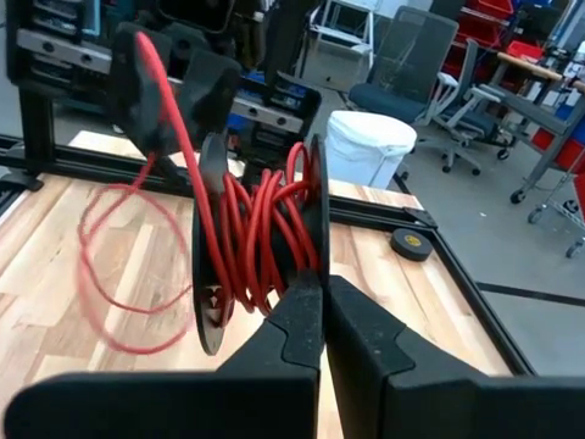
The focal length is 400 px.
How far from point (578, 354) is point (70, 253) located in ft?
7.33

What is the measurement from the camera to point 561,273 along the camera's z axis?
249.7cm

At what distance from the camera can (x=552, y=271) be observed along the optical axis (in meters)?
2.50

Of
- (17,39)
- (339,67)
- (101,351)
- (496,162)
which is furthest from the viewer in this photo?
(339,67)

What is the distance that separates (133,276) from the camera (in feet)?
1.68

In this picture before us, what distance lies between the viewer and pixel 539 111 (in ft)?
10.79

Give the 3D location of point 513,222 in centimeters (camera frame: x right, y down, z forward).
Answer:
(165.5, 2.4, 296.8)

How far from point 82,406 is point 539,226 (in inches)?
139.46

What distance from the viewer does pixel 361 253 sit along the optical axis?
69.8 centimetres

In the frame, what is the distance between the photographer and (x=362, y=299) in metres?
0.09

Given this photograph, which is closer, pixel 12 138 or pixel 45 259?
pixel 45 259

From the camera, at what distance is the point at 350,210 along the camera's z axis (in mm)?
793

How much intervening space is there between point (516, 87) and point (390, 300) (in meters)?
3.94

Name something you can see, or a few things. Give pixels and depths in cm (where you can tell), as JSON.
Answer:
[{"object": "red cord", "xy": [249, 242]}, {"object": "black reel", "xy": [204, 271], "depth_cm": 11.4}]

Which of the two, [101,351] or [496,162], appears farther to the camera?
[496,162]

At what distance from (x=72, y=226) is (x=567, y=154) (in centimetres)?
354.6

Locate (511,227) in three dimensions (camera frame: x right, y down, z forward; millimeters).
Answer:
(1585, 58, 2874)

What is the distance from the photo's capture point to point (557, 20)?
12.573 ft
